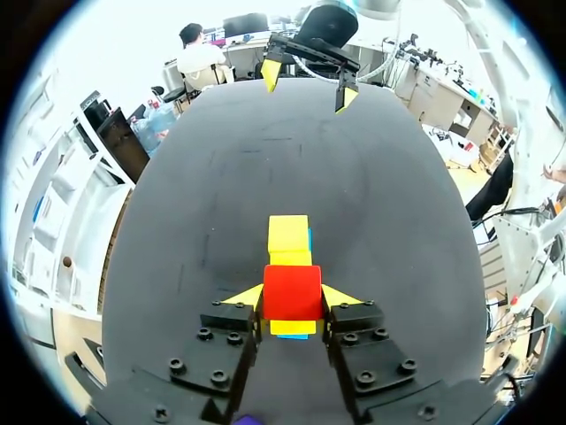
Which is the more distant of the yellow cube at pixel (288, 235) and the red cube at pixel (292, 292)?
The yellow cube
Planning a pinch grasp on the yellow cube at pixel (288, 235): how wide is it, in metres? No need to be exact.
Approx. 0.03m
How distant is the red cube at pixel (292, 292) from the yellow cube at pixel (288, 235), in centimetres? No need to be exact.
Approx. 5cm
